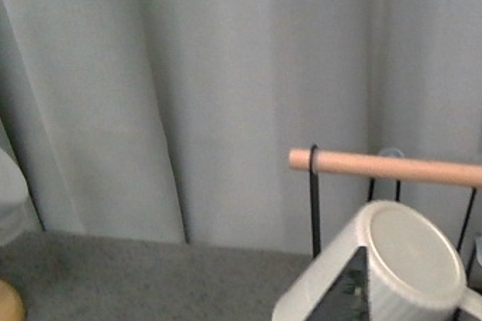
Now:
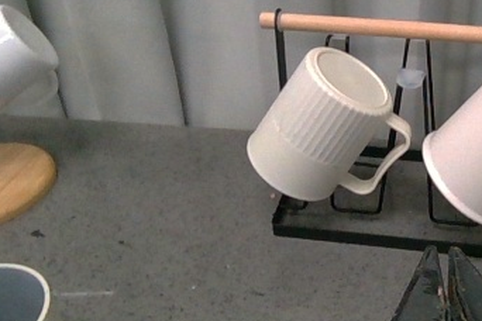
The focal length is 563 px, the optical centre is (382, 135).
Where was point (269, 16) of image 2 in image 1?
[303, 155]
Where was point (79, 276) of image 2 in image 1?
out of view
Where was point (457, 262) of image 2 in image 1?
on the gripper
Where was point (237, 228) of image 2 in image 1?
out of view
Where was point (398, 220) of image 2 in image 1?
out of view
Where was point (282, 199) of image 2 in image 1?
out of view
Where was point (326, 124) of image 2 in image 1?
out of view
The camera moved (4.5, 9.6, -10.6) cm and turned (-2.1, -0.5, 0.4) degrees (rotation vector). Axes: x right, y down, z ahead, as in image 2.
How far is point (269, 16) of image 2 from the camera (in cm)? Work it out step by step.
Same point in image 1: (303, 155)
Lens distortion: small
With the camera's turn undone = (303, 155) rotated by (2.1, 0.5, -0.4) degrees = (308, 135)
Shift in y = 135 − 16 = 119 px
Pixels from centre = 135 − 135 = 0 px
Depth = (focal length × move down − pixels from centre × move ahead) ÷ shift = (563 × 9.6 − 0 × (-10.6)) ÷ 119 = (5404.8 − 0) ÷ 119 = 5404.8 ÷ 119 = 45.4 cm
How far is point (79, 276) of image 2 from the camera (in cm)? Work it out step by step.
Same point in image 1: out of view, so can't triangulate
Depth by eye ≈ 44.9 cm
